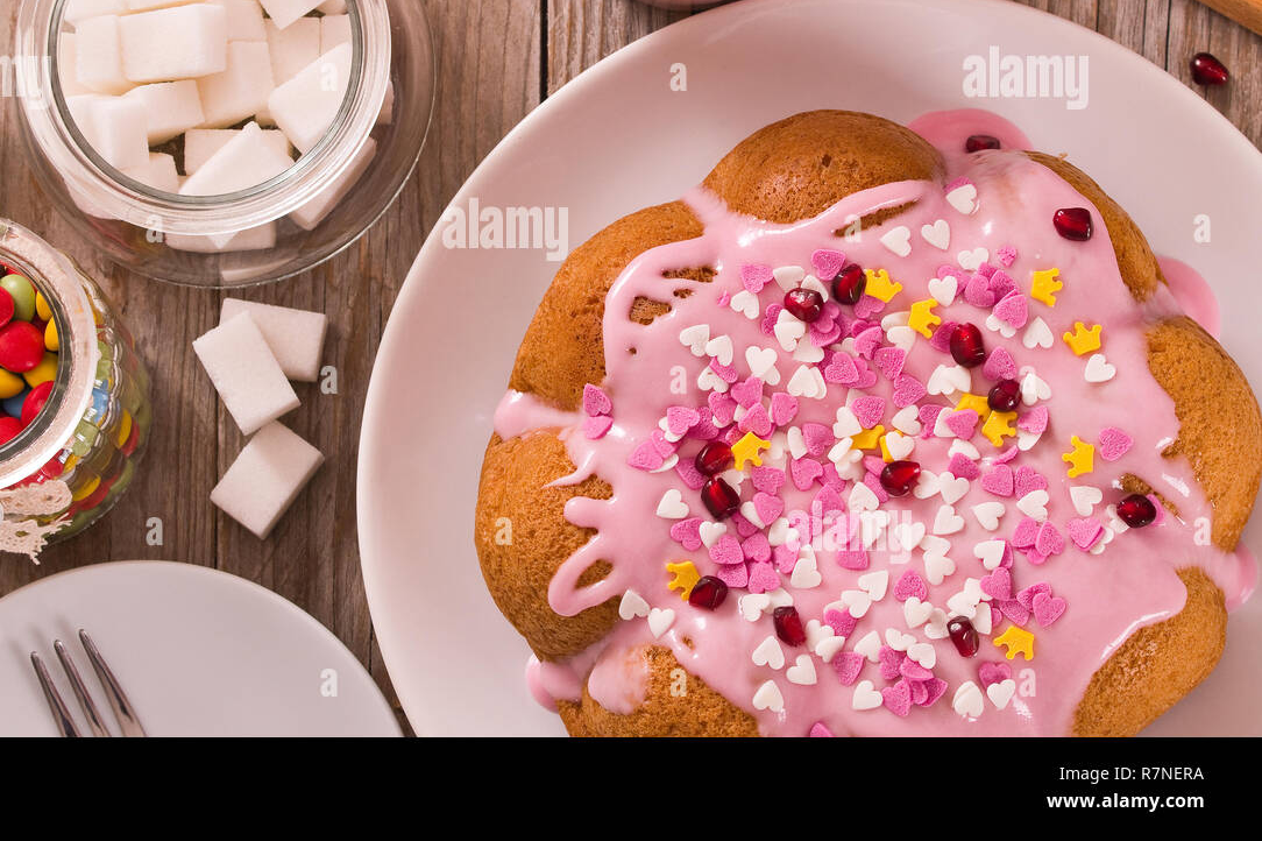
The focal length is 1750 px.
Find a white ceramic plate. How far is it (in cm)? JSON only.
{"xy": [153, 658], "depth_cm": 46.1}
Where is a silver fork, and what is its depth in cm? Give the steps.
Pixel: (85, 693)
Endpoints: (34, 652), (143, 735)
Size in pixels = √((143 − 34)² + (735 − 652)²) = 137 px
Actual size ≈ 3.6 cm
Distance = focal length × actual size / size in pixels = 1750 × 3.6 / 137 = 46.0 cm
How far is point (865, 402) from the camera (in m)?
0.412
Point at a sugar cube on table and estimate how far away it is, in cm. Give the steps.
Pixel: (246, 373)
Endpoints: (217, 325), (271, 418)
Size in pixels = √((271 − 217)² + (418 − 325)²) = 108 px
Actual size ≈ 2.9 cm
Distance = focal length × actual size / size in pixels = 1750 × 2.9 / 108 = 47.0 cm
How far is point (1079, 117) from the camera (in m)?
0.449
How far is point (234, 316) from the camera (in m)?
0.474
